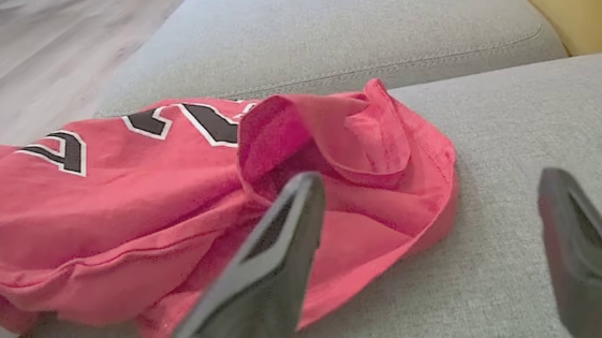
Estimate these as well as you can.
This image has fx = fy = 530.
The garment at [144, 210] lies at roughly 23 cm from the camera.
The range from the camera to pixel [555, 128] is 29 cm.
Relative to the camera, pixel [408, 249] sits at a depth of 22 cm.
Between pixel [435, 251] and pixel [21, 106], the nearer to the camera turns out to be pixel [435, 251].
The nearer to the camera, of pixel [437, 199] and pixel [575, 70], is pixel [437, 199].
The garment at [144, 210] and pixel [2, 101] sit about 187 cm from each other.
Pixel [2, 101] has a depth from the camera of 188 cm.
